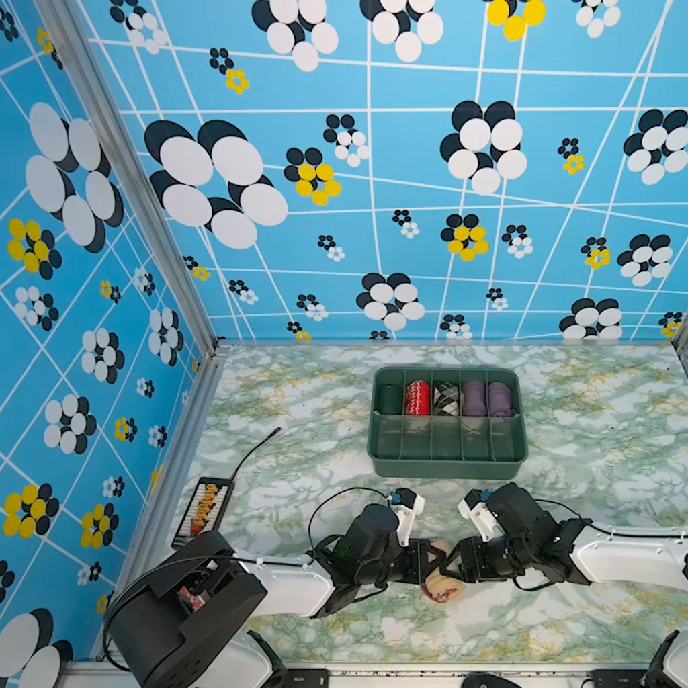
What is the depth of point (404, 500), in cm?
81.7
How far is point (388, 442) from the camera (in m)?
1.042
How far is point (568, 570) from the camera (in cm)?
65.7
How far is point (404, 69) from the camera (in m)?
0.810
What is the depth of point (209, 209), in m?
0.993
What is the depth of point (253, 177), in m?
0.946
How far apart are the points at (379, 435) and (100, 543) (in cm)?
53.7
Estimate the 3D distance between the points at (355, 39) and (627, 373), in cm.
87.8
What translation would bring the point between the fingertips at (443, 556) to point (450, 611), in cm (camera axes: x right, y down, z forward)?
1.1, 8.3, -2.7
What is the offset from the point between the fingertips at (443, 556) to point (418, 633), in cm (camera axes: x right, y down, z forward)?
-4.4, 10.9, -4.9
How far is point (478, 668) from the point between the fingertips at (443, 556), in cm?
17.6
